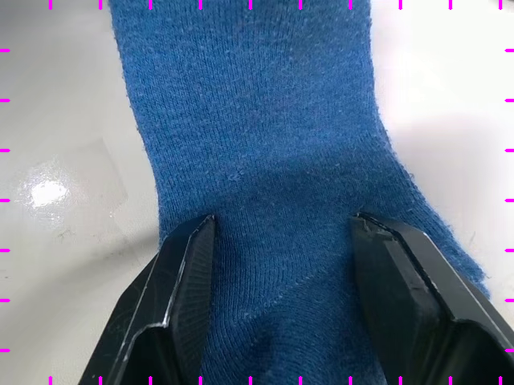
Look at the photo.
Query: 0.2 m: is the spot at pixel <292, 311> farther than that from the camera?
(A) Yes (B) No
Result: B
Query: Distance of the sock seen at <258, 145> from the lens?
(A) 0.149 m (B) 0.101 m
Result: B
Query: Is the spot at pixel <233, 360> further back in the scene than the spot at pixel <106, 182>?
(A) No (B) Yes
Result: A
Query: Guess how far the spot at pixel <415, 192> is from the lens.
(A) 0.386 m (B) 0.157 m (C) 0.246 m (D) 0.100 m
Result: D
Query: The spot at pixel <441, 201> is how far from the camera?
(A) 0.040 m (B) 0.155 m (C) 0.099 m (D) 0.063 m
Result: C
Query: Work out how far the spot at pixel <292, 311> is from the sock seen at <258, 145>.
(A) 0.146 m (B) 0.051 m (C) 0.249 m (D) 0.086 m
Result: B
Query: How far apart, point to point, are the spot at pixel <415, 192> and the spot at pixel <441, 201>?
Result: 0.008 m.
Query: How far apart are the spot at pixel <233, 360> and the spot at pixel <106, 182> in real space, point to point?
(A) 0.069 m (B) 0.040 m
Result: A
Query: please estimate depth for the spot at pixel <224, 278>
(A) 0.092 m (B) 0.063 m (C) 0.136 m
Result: A
